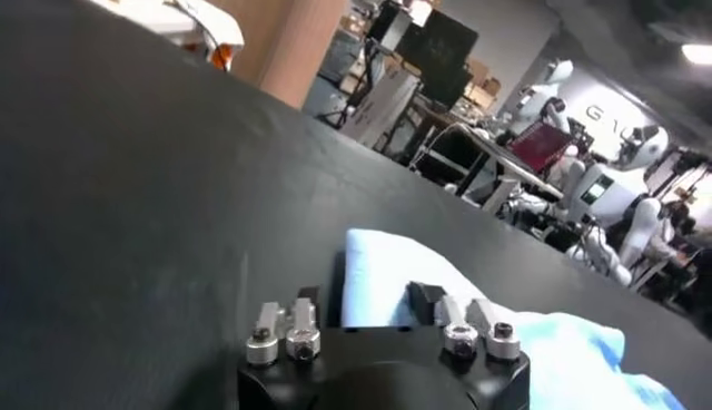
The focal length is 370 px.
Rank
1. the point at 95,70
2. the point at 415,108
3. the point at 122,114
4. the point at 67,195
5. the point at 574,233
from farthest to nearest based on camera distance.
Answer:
the point at 415,108 → the point at 574,233 → the point at 95,70 → the point at 122,114 → the point at 67,195

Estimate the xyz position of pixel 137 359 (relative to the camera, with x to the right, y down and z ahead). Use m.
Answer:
(-0.088, 0.061, 0.145)

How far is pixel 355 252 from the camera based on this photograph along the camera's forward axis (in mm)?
251

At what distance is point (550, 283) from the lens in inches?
19.25

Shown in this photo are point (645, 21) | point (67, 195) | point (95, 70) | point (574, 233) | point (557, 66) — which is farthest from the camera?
point (645, 21)

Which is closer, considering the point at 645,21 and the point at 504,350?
the point at 504,350

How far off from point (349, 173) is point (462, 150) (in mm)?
3682

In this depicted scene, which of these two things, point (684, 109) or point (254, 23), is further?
point (684, 109)

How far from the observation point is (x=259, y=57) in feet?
5.738

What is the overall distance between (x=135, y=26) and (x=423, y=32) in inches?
74.93

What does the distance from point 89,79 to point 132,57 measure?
3.98 inches

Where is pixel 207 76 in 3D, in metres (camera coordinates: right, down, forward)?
(-0.190, -0.165, 0.463)

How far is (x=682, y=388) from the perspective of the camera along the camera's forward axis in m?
0.428

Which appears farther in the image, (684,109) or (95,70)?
(684,109)

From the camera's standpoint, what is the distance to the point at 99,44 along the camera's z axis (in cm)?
37.4

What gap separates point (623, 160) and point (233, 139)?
2043mm

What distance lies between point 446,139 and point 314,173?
3702 millimetres

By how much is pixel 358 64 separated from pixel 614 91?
4.786 m

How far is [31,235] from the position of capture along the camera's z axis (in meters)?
0.164

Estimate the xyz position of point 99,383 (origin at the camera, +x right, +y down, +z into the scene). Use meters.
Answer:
(-0.094, 0.064, 0.132)

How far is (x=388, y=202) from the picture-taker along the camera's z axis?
1.409 ft

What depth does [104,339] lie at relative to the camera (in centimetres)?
14.4

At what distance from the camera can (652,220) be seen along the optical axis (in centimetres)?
164.7
